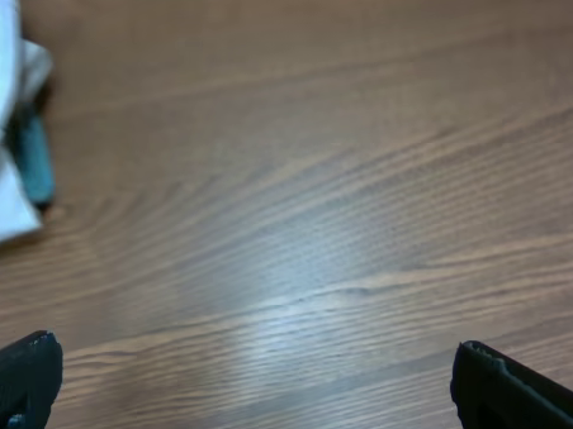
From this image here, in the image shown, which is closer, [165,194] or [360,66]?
[165,194]

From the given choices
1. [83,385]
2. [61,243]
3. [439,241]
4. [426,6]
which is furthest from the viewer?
[426,6]

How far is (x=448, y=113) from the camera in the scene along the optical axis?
16.49 inches

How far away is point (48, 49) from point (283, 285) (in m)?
0.328

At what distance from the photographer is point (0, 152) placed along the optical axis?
27.5cm

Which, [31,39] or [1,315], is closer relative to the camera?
[1,315]

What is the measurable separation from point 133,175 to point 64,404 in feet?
0.628

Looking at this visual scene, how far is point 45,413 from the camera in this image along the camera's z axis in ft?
0.287

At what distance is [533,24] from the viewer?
0.468 metres

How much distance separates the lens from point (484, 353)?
8.7 centimetres

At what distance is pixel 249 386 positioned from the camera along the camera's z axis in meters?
0.318

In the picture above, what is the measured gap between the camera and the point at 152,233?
0.347 metres

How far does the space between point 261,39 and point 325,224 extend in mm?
207

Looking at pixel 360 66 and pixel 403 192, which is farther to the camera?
pixel 360 66

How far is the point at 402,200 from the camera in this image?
1.256 ft

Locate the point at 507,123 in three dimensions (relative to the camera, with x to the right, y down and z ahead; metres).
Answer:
(0.220, -0.091, 0.422)

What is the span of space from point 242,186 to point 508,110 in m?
0.282

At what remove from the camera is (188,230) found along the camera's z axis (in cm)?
35.1

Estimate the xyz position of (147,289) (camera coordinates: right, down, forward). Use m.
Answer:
(-0.114, 0.061, 0.332)

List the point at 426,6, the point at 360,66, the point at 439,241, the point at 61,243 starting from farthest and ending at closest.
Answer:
the point at 426,6 → the point at 360,66 → the point at 439,241 → the point at 61,243

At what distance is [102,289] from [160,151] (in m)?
0.132

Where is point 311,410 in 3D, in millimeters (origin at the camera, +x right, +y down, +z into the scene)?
(19, 151, 318)

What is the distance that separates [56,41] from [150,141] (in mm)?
152
